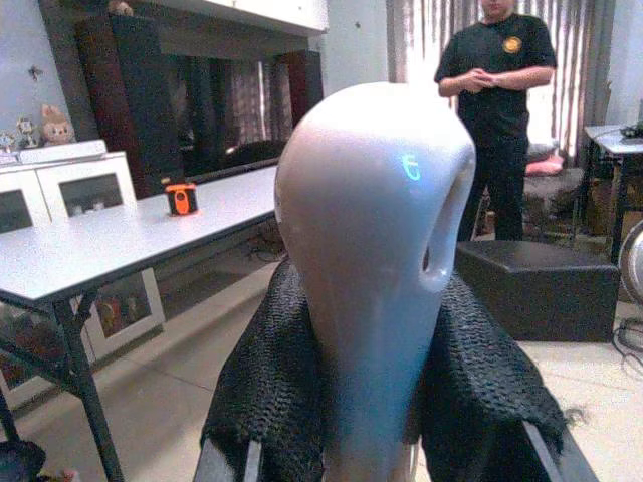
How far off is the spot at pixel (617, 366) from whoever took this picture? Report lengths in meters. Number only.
1.238

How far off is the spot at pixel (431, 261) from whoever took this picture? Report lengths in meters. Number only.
0.061

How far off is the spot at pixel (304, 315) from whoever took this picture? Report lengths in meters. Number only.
0.069

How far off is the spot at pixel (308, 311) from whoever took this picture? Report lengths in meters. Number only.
0.066

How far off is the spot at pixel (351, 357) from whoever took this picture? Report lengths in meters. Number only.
0.063

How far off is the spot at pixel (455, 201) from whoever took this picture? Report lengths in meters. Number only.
0.064

